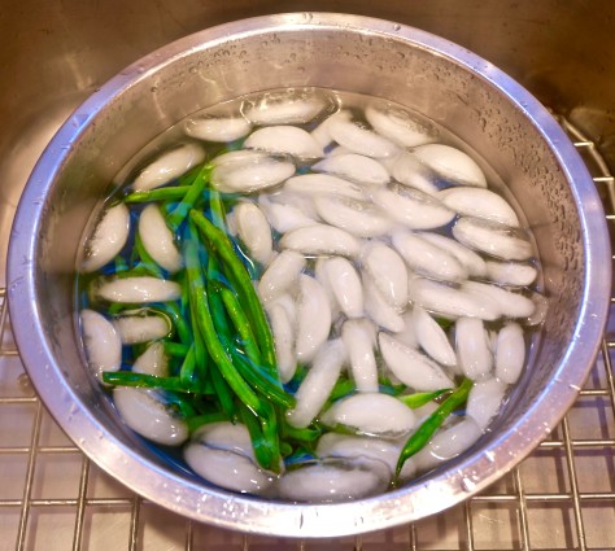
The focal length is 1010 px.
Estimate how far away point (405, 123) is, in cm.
51.8
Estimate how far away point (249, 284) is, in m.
0.458
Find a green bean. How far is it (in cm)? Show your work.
Location: (210, 329)
Edge pixels: (186, 244), (256, 411)
Span in pixels = sqrt((256 - 186)^2 + (411 - 244)^2) = 181 px
True span ≈ 8.0 cm
Depth = focal length * true span / span in pixels = 1010 * 8.0 / 181 = 44.6 cm
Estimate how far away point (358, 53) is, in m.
0.508
